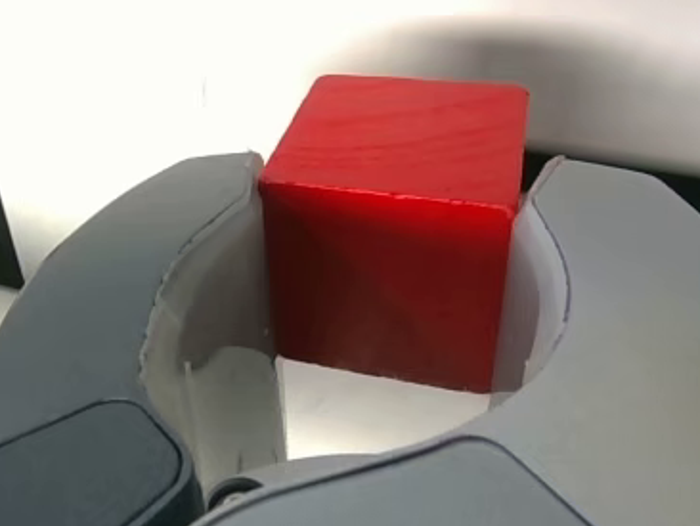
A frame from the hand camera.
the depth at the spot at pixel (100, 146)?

That's 25.6 centimeters.

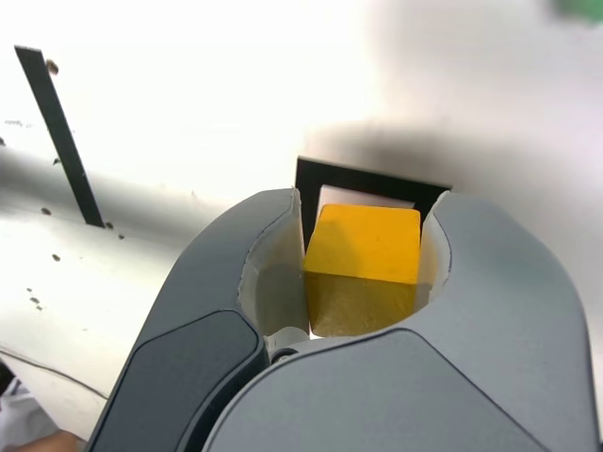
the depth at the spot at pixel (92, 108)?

That's 25.1 centimeters.

